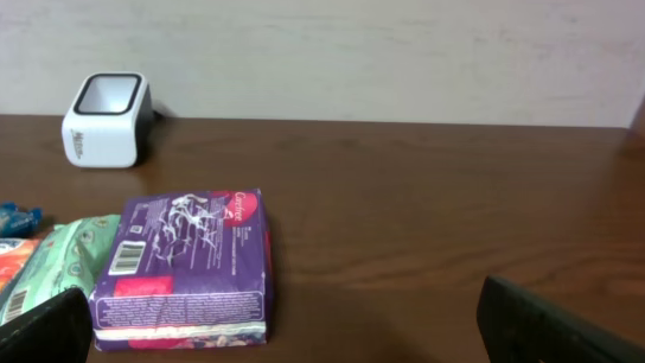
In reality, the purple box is 0.111 m wide.
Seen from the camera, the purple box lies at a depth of 0.257 m.
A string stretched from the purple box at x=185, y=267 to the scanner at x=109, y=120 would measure 0.266 m.
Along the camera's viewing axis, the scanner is 0.448 m out.
